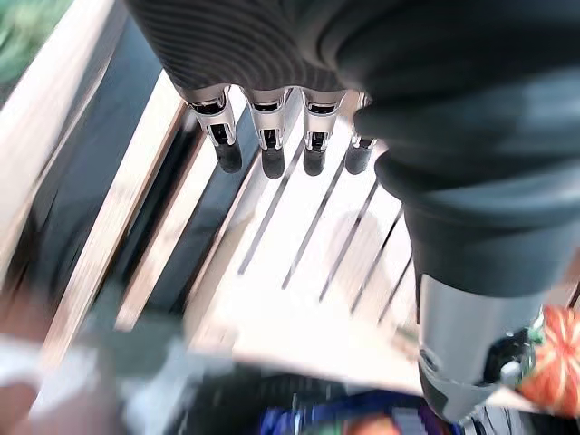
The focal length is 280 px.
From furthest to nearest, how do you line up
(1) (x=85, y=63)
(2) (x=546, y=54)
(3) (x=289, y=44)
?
1. (1) (x=85, y=63)
2. (3) (x=289, y=44)
3. (2) (x=546, y=54)

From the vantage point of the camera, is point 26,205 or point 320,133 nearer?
point 320,133

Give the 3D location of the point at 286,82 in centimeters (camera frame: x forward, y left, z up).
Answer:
(9.0, 0.3, 4.8)

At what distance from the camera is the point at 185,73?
0.094 metres

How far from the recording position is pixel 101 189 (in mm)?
243

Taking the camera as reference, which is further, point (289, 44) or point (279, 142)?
point (279, 142)

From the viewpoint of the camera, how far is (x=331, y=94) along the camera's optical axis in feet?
0.392

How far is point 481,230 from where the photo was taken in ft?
0.211

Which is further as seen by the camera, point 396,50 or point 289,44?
point 289,44

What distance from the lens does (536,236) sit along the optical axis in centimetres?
6.1

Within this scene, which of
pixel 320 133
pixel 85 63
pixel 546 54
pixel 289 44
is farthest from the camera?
pixel 85 63

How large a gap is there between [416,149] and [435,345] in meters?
0.071

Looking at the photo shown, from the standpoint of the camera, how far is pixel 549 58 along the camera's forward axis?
1.67 inches

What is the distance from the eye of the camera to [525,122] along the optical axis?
4.6 cm

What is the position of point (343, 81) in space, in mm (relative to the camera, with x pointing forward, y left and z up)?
(73, -12, 39)

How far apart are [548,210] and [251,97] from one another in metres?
0.107

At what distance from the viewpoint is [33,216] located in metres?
0.254

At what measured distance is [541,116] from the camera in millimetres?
46

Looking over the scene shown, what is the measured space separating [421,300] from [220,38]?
9.8cm

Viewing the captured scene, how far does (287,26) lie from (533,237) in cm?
7.2

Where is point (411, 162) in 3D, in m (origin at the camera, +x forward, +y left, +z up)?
(0.065, -0.026, 0.016)

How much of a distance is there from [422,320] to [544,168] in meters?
0.063

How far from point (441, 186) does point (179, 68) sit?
8.6 centimetres
